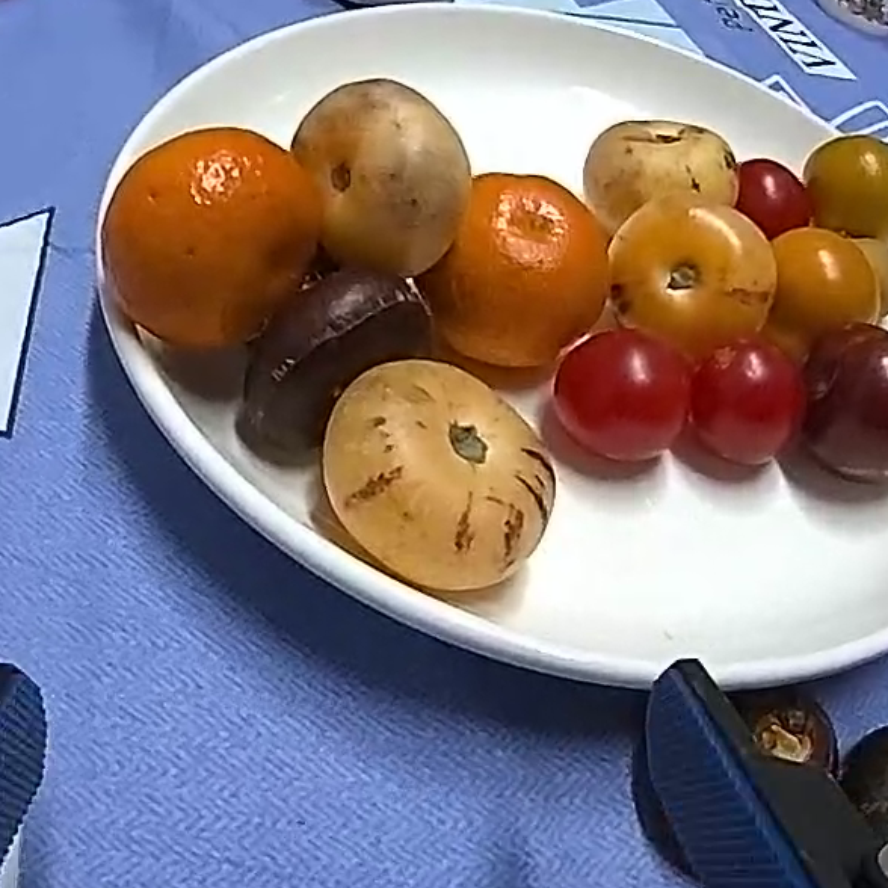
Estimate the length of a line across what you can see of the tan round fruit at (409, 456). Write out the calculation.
True span ≈ 4.5 cm
Edge pixels: (339, 400), (530, 553)
Apparent span = √((530 − 339)² + (553 − 400)²) = 245 px
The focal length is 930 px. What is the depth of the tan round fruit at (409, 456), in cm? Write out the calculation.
Depth = focal length × true span / apparent span = 930 × 4.5 / 245 = 17.1 cm
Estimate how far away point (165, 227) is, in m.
0.172
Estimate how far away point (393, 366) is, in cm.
17.7
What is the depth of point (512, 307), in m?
0.207
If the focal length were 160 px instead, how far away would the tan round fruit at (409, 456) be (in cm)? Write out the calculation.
Depth = focal length × true span / apparent span = 160 × 4.5 / 245 = 2.9 cm
